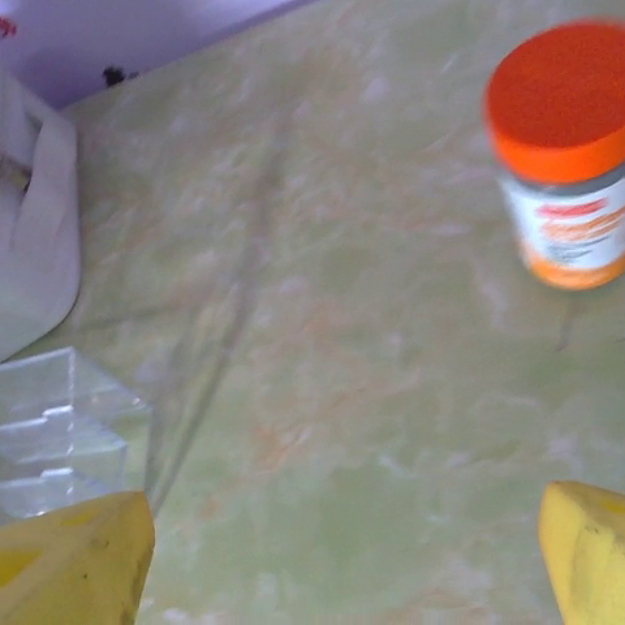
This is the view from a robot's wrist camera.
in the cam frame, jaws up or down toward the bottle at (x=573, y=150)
Up
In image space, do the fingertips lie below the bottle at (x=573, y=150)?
Yes
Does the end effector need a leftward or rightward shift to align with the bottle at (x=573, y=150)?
Right
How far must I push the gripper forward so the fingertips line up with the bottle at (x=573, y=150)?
Approximately 9.0 centimeters
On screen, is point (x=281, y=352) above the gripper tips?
Yes
